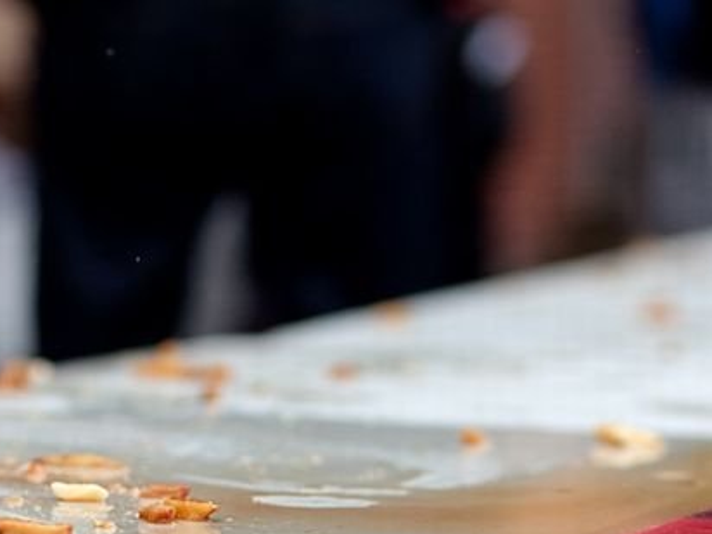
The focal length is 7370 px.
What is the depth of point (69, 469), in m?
1.74
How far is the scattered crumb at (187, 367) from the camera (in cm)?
201.2
